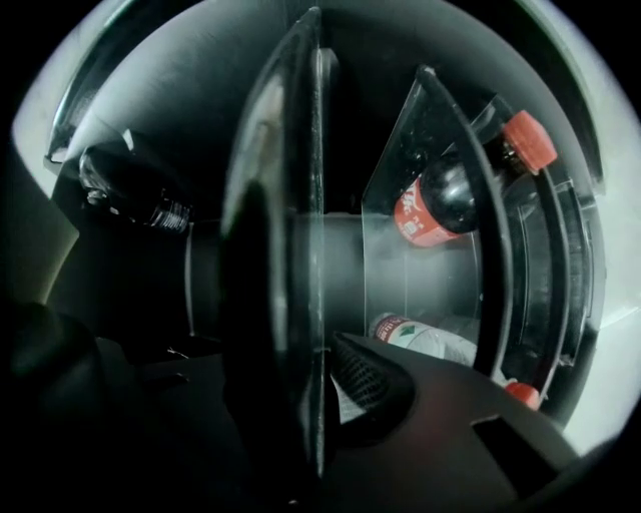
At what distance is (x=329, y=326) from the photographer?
0.260 m

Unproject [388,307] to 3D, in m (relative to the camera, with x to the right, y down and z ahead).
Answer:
(0.110, 0.083, 0.234)

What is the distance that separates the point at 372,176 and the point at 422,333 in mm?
191

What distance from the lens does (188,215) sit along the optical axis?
227 millimetres

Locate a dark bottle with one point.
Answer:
(130,190)

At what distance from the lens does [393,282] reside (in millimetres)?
234

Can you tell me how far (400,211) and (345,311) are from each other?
7.63 inches

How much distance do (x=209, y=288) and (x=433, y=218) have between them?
394 millimetres

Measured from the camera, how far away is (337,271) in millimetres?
268

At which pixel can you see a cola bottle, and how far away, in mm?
[441, 200], 77 mm

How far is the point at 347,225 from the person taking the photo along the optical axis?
275 millimetres

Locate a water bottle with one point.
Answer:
(426, 339)

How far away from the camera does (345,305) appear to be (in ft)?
0.854

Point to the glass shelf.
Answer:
[308, 250]

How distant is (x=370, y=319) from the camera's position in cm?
24.2

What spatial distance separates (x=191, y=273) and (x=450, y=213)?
1.455 feet

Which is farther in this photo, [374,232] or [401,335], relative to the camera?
[374,232]

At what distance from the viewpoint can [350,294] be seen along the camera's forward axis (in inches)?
10.29

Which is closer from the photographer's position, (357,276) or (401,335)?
(401,335)

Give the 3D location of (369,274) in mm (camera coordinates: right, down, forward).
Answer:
(80, 28, 249)
